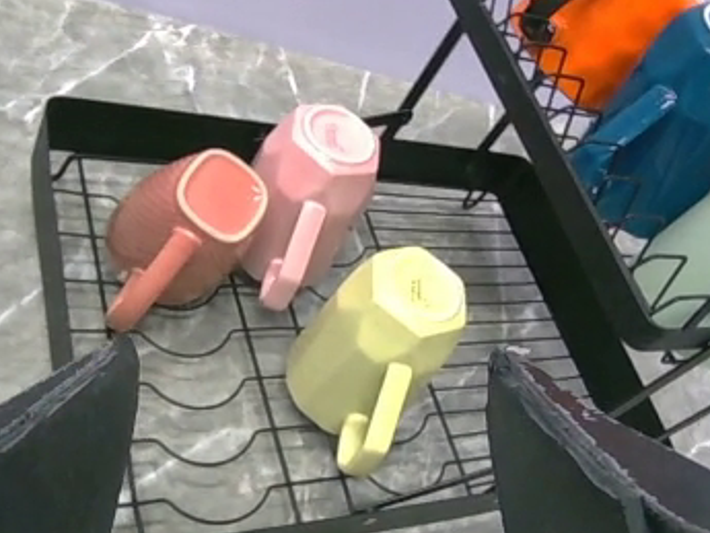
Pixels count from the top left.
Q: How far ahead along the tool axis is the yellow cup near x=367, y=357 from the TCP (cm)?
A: Around 16.6 centimetres forward.
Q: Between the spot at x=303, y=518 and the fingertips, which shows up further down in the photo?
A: The spot at x=303, y=518 is further down in the photo.
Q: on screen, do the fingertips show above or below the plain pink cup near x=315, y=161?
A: In the picture, the fingertips are below the plain pink cup near x=315, y=161.
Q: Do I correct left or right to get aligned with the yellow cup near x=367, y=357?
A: right
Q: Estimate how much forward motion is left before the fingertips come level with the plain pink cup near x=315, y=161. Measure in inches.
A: 10.9 inches forward.
